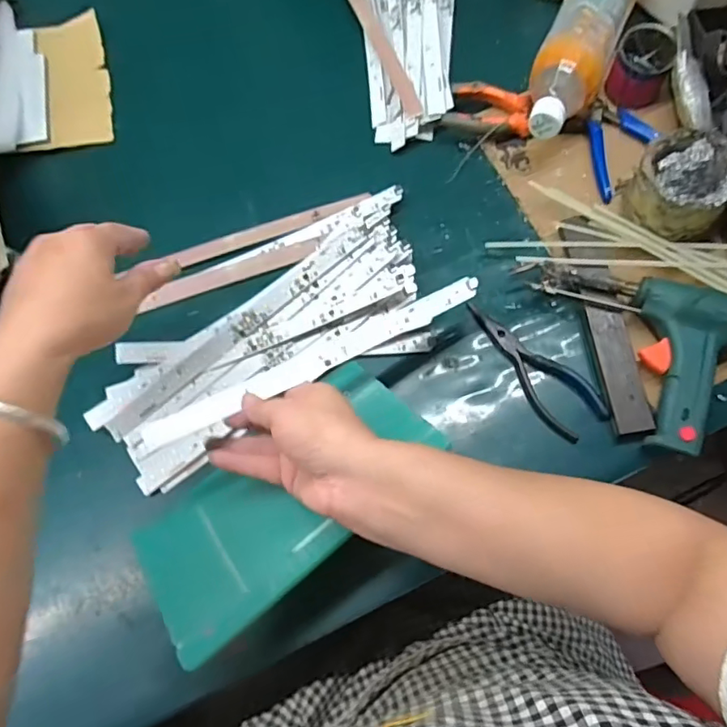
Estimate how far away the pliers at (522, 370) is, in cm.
48.1
